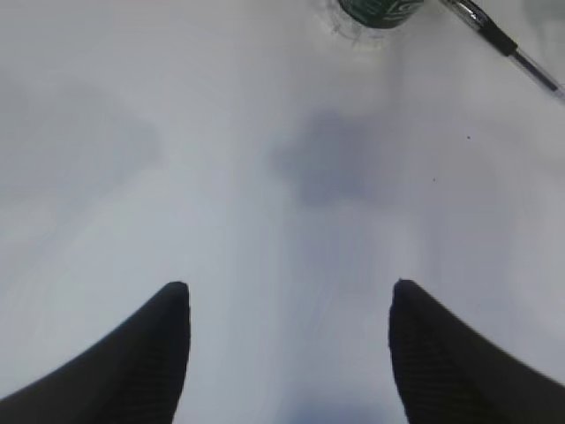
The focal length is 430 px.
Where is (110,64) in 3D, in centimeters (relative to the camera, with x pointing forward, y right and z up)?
(28.1, -11.0, 8.5)

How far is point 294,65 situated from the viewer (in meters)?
0.30

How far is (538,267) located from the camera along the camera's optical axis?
0.33 meters

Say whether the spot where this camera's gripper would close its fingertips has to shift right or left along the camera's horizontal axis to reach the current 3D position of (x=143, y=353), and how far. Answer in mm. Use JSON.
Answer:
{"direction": "left", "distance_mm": 29}

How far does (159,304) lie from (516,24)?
343 mm

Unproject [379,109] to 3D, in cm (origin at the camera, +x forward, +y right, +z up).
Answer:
(30.9, 6.9, 6.2)

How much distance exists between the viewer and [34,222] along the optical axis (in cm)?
27.0

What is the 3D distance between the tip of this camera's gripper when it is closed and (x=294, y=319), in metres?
0.18

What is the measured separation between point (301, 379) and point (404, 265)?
106mm

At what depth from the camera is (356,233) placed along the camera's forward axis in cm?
30.3

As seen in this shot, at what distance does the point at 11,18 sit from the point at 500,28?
1.103 feet

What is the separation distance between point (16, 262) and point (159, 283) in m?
0.09

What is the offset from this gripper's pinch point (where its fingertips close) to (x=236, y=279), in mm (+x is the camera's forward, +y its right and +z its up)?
(168, -33, -23)

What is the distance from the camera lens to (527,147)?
32.7 cm

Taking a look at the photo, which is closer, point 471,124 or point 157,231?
point 157,231

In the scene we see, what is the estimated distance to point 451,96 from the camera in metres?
0.32

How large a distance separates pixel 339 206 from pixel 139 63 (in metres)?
0.16

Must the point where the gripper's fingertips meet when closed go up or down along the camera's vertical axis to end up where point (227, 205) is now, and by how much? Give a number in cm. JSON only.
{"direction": "up", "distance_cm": 2.7}

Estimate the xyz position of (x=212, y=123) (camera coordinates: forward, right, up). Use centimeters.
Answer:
(29.0, -4.7, 5.0)

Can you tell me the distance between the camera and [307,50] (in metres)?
0.30

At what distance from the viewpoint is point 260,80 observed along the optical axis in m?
0.30

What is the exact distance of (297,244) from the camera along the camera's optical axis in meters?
0.30

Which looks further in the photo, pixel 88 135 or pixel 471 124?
pixel 471 124

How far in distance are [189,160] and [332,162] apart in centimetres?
9.8

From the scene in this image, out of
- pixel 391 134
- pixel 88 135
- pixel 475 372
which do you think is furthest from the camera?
pixel 391 134

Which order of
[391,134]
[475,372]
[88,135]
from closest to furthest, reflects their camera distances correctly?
1. [475,372]
2. [88,135]
3. [391,134]

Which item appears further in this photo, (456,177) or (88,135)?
(456,177)
